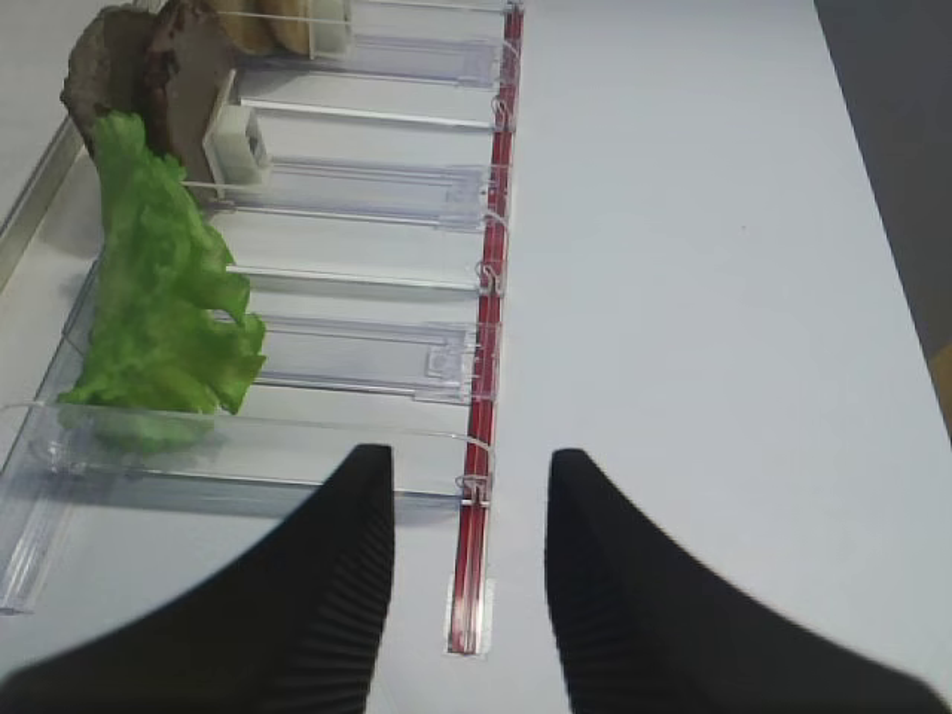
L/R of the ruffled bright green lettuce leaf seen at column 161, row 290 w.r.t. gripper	left
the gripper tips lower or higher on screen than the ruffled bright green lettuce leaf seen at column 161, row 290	lower
